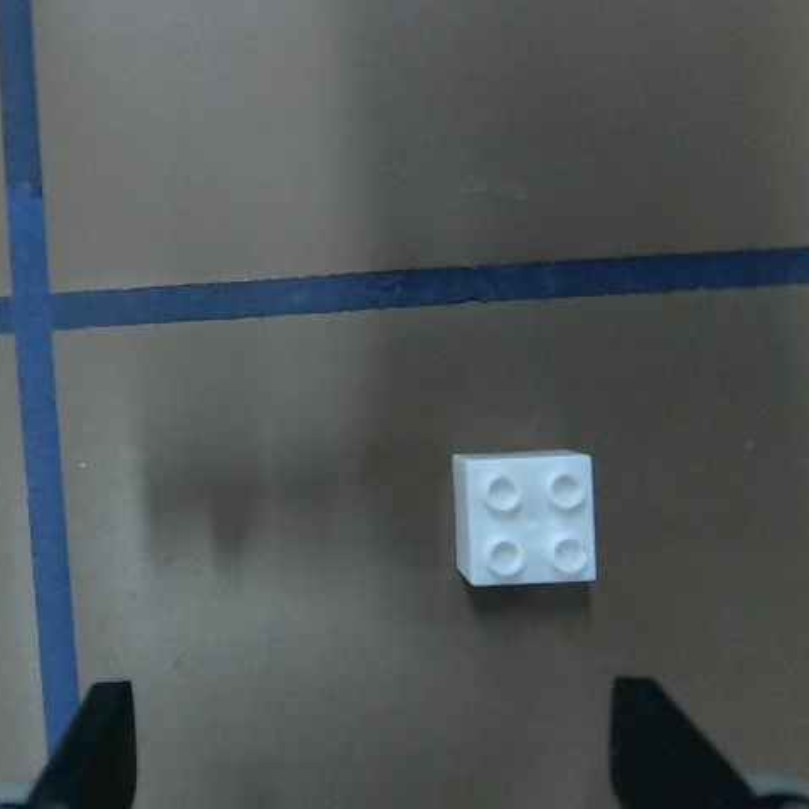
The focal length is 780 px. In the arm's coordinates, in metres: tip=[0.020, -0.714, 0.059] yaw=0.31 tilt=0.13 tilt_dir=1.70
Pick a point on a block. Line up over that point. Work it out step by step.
Block: at (523, 504)
Going straight down, the gripper lands at: (357, 615)
Gap right in the picture ~ 0.041 m
Gap up in the picture ~ 0.032 m
Picture right, in the arm's axes = (cos(yaw), sin(yaw)) = (cos(0.31), sin(0.31)) = (0.952, 0.305)
Picture up, in the arm's axes = (-sin(yaw), cos(yaw)) = (-0.305, 0.952)
Move = gap right * picture right + gap up * picture up = 0.041 * (0.952, 0.305) + 0.032 * (-0.305, 0.952) = (0.029, 0.043) m
Target = tip + move = (0.020, -0.714) + (0.029, 0.043) = (0.049, -0.671) m
Distance to move = sqrt(0.029**2 + 0.043**2) = 0.052 m
Lined up already (within 0.02 m)? 0.052 >= 0.02, so no
